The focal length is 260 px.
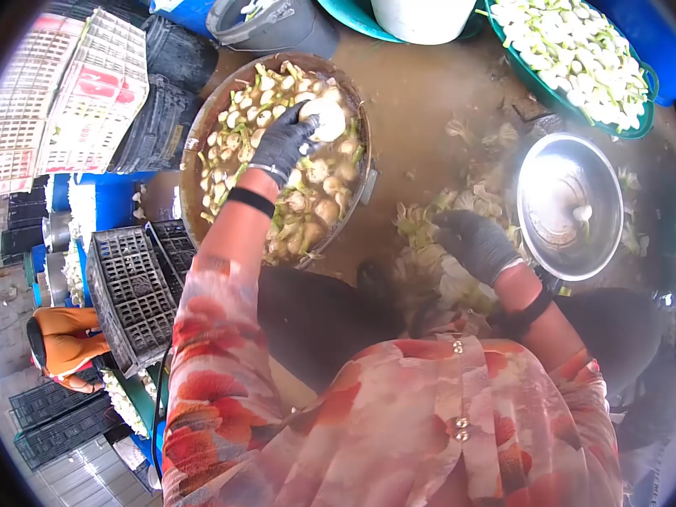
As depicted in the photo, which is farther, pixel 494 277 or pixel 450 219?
pixel 450 219

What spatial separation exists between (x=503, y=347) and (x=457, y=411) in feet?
0.33

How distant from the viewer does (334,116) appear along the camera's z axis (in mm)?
368

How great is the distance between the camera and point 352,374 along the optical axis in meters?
0.25

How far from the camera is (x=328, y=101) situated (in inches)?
14.34

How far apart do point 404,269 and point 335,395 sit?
51.1 cm

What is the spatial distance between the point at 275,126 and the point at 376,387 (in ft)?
1.18

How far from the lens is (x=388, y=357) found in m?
0.25

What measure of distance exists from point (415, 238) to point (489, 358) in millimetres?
422

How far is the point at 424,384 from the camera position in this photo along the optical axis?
0.20 m

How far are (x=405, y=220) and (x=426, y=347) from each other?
0.44 metres

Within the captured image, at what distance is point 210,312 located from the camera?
260 millimetres

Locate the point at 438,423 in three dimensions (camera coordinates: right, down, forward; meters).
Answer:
(0.076, 0.132, 0.160)

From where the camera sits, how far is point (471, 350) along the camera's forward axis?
0.23 metres

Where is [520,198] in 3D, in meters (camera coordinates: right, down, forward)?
(0.400, -0.125, 0.460)

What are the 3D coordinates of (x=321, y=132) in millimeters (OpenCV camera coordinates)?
(-27, -186, 370)

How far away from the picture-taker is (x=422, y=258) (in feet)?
1.96

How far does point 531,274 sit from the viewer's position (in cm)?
27.4

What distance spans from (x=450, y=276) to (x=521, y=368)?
0.33m
